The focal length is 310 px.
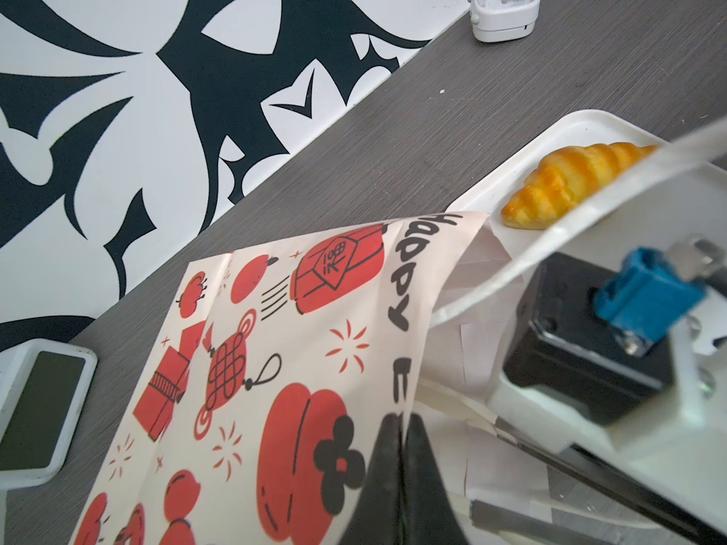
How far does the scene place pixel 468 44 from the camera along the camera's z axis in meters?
0.447

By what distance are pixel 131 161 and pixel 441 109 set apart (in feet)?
1.357

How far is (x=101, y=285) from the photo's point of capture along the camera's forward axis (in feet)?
1.638

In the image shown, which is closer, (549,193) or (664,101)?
(549,193)

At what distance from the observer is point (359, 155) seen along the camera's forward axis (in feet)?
1.423

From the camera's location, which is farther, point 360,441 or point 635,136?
point 635,136

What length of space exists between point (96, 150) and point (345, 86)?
0.340 metres

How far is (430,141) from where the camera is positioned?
0.392 m

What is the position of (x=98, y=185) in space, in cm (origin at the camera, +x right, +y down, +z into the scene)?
(-33.1, -10.3, 42.4)

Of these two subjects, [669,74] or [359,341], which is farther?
[669,74]

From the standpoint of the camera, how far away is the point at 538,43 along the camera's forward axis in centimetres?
39.1

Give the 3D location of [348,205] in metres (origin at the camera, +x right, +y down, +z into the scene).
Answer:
(-0.016, -0.082, 0.399)

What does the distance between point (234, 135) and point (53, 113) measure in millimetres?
178

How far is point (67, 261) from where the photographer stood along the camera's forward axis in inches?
18.05

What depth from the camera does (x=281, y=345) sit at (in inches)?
6.28

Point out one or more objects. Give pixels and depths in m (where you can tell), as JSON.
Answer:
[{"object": "paper bag", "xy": [283, 359], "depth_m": 0.153}, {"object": "digital clock", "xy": [23, 410]}]

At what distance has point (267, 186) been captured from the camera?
0.482 meters

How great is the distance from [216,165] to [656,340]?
0.525 metres
